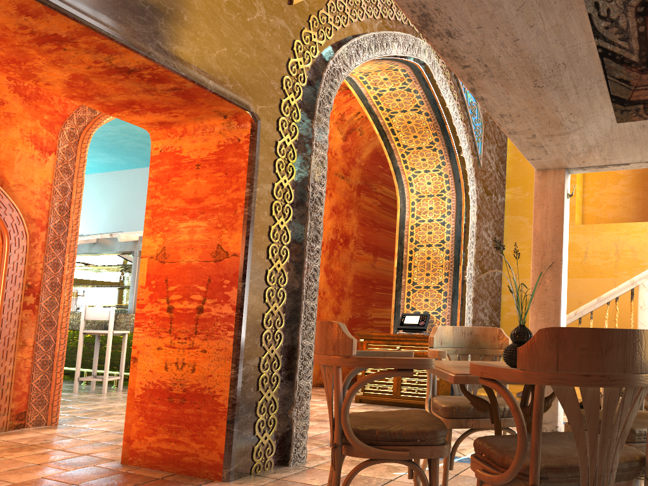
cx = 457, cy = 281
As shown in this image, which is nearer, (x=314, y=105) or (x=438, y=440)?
(x=438, y=440)

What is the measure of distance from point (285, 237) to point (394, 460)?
2.45m

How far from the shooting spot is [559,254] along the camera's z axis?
4.30 m

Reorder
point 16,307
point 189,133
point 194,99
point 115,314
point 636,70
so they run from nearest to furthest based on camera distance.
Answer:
point 636,70
point 194,99
point 189,133
point 16,307
point 115,314

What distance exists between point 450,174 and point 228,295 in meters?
4.68

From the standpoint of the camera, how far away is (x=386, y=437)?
2556 millimetres

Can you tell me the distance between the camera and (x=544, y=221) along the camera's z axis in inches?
172

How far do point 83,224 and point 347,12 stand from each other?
10.4 metres

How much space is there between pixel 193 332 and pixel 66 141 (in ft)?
11.2

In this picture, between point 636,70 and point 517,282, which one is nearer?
point 636,70

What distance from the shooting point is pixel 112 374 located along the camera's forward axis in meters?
9.37

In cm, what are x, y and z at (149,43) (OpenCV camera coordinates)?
(-186, -144, 325)

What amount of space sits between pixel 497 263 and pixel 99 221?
919 cm

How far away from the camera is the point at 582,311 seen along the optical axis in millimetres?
7731

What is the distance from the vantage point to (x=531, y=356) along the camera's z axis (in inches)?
78.5

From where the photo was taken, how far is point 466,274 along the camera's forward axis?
809 centimetres

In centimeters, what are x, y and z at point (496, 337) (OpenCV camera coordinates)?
(33, 42, 409)

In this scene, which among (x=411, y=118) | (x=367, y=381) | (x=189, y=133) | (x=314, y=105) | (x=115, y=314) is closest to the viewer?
(x=367, y=381)

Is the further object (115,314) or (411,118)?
(115,314)

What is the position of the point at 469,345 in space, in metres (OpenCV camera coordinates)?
(0.12, 0.49, 4.10)

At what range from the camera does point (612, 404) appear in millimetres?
1993

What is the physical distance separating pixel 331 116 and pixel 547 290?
22.9 ft

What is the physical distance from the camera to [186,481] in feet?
12.7
